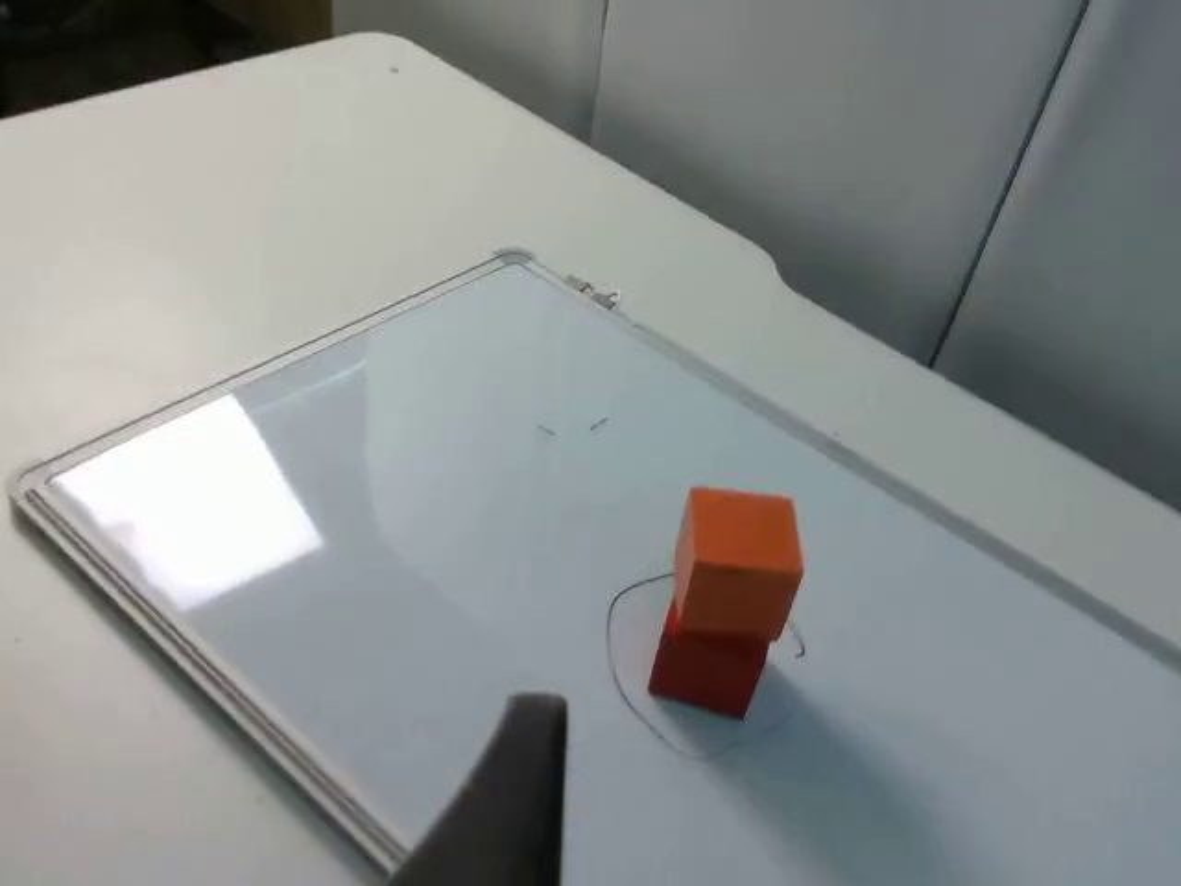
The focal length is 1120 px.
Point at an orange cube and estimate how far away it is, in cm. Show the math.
Location: (740, 562)
Opposite edges: (731, 634), (746, 494)
Span in pixels = sqrt((746 - 731)^2 + (634 - 494)^2) = 141 px
Actual span: about 6.4 cm
Distance = focal length * actual span / span in pixels = 1120 * 6.4 / 141 = 50.8 cm
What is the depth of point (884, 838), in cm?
51.3
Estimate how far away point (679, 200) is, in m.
1.011
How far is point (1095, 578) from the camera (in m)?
0.673
